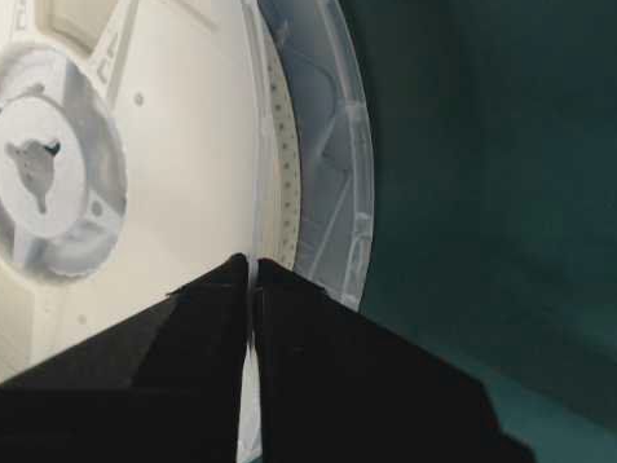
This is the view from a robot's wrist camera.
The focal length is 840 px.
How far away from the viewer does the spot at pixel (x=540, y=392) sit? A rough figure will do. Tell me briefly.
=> 0.15 m, roughly.
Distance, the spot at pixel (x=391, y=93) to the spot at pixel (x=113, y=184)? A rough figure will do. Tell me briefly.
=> Somewhere around 0.07 m.
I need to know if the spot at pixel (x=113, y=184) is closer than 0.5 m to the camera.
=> Yes.
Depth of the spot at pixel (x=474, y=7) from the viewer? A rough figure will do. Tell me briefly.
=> Roughly 0.15 m.
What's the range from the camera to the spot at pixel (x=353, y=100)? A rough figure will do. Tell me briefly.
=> Around 0.17 m.
